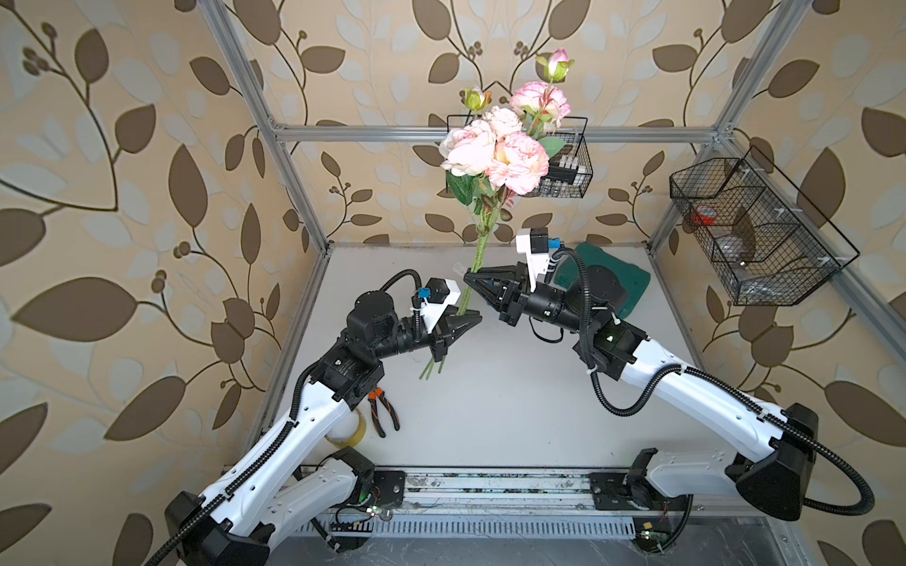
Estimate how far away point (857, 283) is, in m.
0.591
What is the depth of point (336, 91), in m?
0.866
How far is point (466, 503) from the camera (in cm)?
73.8
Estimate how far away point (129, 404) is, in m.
0.564
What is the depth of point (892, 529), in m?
0.557
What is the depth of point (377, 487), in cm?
74.9
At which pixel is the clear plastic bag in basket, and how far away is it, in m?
(731, 248), 0.811 m
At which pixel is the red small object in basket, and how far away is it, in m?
(697, 217), 0.835 m
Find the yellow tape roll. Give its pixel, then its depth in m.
(356, 438), 0.805 m
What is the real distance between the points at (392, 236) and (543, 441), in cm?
81.2
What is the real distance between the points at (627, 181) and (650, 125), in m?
0.178
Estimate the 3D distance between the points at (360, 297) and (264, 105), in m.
0.695
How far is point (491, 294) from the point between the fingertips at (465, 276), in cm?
5.4
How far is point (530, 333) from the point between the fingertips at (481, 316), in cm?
9.3
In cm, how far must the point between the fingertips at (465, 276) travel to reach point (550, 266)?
13.6
